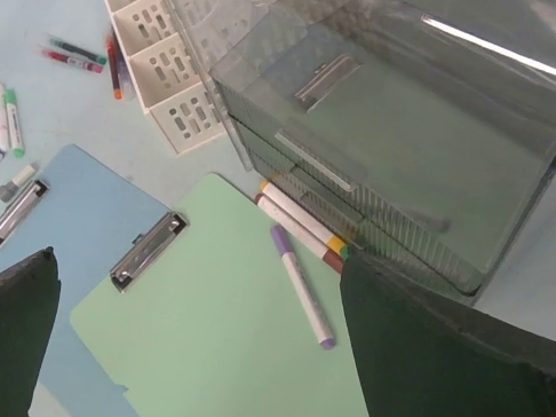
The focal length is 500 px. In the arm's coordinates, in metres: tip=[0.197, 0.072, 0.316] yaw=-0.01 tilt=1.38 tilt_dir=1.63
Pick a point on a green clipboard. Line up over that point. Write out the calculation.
Green clipboard: at (245, 399)
Spot straight below the gripper: (321, 385)
Gap right in the picture ≈ -0.066 m
Gap up in the picture ≈ -0.009 m
Picture right, in the arm's axes = (cos(yaw), sin(yaw)) = (cos(-0.01), sin(-0.01)) = (1.000, -0.010)
Picture up, in the arm's axes = (-sin(yaw), cos(yaw)) = (0.010, 1.000)
Move = gap right × picture right + gap up × picture up = -0.066 × (1.000, -0.010) + (-0.009) × (0.010, 1.000) = (-0.066, -0.008) m
Target = tip + move = (0.197, 0.072) + (-0.066, -0.008) = (0.131, 0.064) m
Length of the move = √((-0.066)² + (-0.008)²) = 0.066 m
Lined up before the move (within 0.02 m)? 0.066 ≥ 0.02, so no
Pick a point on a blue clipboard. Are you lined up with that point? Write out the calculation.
Blue clipboard: at (87, 219)
Spot straight below the gripper: (321, 385)
Gap right in the picture ≈ -0.243 m
Gap up in the picture ≈ 0.188 m
Picture right, in the arm's axes = (cos(yaw), sin(yaw)) = (cos(-0.01), sin(-0.01)) = (1.000, -0.010)
Picture up, in the arm's axes = (-sin(yaw), cos(yaw)) = (0.010, 1.000)
Move = gap right × picture right + gap up × picture up = -0.243 × (1.000, -0.010) + 0.188 × (0.010, 1.000) = (-0.241, 0.190) m
Target = tip + move = (0.197, 0.072) + (-0.241, 0.190) = (-0.044, 0.262) m
Length of the move = √((-0.241)² + 0.190²) = 0.307 m
Lined up (within 0.02 m)? 0.307 ≥ 0.02, so no
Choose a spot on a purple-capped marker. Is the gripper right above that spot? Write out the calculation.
Purple-capped marker: at (283, 242)
Spot straight below the gripper: (321, 385)
Gap right in the picture ≈ -0.022 m
Gap up in the picture ≈ 0.129 m
Picture right, in the arm's axes = (cos(yaw), sin(yaw)) = (cos(-0.01), sin(-0.01)) = (1.000, -0.010)
Picture up, in the arm's axes = (-sin(yaw), cos(yaw)) = (0.010, 1.000)
Move = gap right × picture right + gap up × picture up = -0.022 × (1.000, -0.010) + 0.129 × (0.010, 1.000) = (-0.021, 0.129) m
Target = tip + move = (0.197, 0.072) + (-0.021, 0.129) = (0.176, 0.201) m
Length of the move = √((-0.021)² + 0.129²) = 0.131 m
Lined up (within 0.02 m)? 0.131 ≥ 0.02, so no
